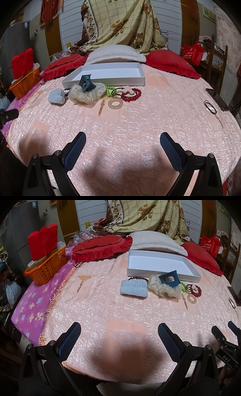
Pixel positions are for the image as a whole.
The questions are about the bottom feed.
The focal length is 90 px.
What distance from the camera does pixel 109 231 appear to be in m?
0.79

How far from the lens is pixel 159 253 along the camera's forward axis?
434 millimetres

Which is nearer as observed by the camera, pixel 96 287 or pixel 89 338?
pixel 89 338

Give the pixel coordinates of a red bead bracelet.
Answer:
(196, 291)

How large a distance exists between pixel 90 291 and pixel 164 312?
9.74 inches

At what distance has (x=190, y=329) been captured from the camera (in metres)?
0.19

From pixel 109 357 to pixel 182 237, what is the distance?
4.338 ft

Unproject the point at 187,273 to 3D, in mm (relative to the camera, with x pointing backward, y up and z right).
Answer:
(-347, 120, 325)

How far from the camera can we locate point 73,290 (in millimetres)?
327

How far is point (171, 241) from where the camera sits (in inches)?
16.93

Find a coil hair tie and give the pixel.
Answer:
(191,299)

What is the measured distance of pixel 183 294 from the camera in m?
0.27

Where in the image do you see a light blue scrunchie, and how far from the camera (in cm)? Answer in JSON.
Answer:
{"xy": [134, 289], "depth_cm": 26.2}

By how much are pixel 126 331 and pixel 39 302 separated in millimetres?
402

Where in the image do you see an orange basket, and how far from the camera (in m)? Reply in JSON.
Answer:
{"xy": [46, 268], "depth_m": 0.367}

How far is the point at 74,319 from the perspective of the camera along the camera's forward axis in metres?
0.24

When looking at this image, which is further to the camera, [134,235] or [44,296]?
[134,235]

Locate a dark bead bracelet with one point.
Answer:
[138, 278]

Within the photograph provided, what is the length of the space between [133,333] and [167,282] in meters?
0.20

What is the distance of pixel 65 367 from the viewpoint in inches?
6.08

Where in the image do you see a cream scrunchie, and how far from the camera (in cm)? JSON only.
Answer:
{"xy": [164, 289], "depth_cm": 24.6}

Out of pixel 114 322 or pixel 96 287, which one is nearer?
pixel 114 322

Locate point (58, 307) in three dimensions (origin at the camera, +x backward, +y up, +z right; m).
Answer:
(-0.275, -0.032, -0.214)
